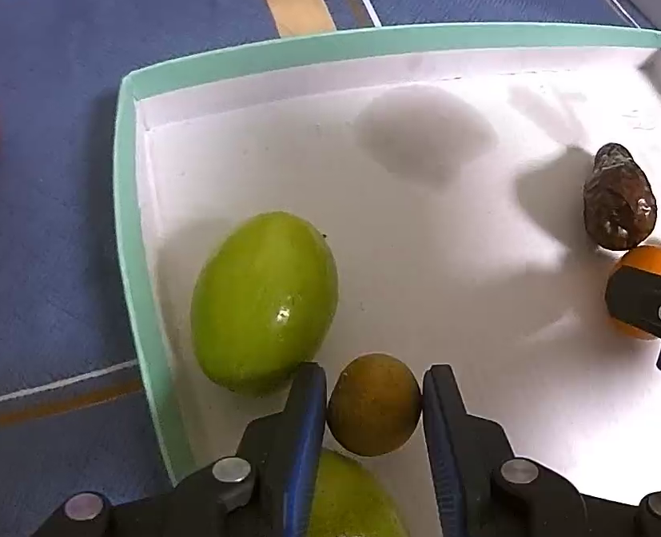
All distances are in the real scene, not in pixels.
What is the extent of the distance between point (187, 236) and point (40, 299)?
57 mm

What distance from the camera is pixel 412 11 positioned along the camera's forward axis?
21.1cm

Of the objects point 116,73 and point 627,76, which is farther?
point 627,76

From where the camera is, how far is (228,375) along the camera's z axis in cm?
12.1

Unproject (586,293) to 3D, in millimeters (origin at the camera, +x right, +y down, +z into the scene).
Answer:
(98, 11, 171)

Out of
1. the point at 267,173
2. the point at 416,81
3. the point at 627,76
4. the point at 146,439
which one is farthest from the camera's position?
the point at 627,76

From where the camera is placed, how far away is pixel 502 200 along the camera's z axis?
0.181 metres

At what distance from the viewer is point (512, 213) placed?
17.9 centimetres

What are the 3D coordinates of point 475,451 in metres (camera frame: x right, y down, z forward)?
(0.026, 0.034, 0.084)

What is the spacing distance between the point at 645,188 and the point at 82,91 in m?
0.226

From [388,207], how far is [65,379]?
12.6 centimetres

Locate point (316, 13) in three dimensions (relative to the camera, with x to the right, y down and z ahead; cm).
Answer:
(-0.8, -11.4, 20.0)

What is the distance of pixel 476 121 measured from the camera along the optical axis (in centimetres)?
19.4

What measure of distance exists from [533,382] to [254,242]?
105 millimetres

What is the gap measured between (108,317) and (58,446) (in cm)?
4.6

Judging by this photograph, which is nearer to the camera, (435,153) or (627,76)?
(435,153)

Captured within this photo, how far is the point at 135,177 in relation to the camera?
14.5 centimetres

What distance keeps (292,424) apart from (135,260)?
0.226ft

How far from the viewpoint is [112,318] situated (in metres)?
0.149

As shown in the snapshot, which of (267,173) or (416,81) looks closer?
(267,173)

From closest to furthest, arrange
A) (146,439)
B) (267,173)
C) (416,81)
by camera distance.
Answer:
(146,439) < (267,173) < (416,81)

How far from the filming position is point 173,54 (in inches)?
7.25

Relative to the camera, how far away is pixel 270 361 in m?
0.121
